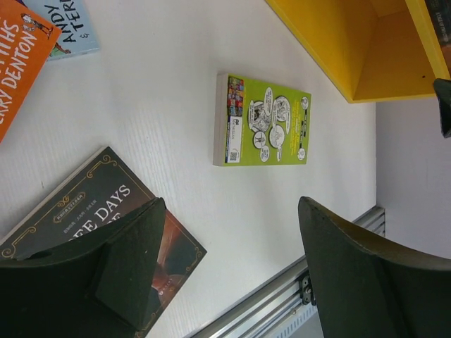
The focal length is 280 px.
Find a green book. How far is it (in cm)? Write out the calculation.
Pixel: (262, 121)
Opposite edges: (260, 164), (264, 81)
Apparent span = √((264 − 260)² + (164 − 81)²) = 83 px
Actual span ≈ 12.9 cm
Distance = focal length × actual span / apparent span = 280 × 12.9 / 83 = 43.5 cm
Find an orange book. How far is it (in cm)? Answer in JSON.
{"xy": [29, 38], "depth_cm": 22.7}
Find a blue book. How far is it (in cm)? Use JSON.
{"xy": [68, 14], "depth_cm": 26.2}
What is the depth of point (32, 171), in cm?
27.1
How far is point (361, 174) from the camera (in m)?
0.705
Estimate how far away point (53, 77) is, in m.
0.274
